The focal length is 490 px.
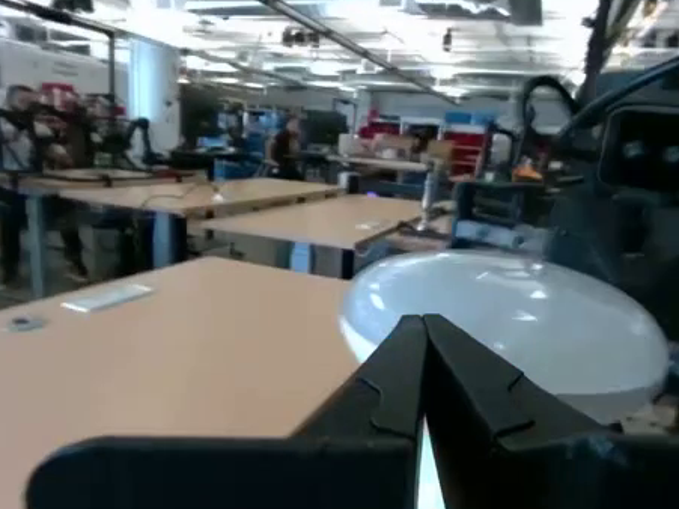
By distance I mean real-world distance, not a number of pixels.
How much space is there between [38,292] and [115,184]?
0.813m

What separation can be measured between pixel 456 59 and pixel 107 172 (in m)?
3.799

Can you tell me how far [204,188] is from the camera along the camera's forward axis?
301.3cm

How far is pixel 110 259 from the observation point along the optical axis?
10.708 ft

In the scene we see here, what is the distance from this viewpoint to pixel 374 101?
5561mm

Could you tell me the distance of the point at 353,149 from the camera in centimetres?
512.7

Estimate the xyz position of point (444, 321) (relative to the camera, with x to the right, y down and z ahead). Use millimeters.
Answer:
(22, 14, 99)

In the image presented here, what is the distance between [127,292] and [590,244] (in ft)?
3.789

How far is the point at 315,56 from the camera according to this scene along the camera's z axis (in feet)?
18.249

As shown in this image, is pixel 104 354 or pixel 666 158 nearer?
pixel 666 158

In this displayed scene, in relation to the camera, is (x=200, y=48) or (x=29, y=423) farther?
(x=200, y=48)

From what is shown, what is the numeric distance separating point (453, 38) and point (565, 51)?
1.204m

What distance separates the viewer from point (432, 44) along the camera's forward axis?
5.322 meters

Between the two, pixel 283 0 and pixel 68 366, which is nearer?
pixel 68 366

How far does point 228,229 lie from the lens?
2.221 meters

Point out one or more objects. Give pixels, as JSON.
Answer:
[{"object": "globe", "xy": [530, 316]}]

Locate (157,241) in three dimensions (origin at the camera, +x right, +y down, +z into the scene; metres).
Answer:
(-0.910, -0.066, 2.542)

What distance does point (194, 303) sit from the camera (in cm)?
113.7
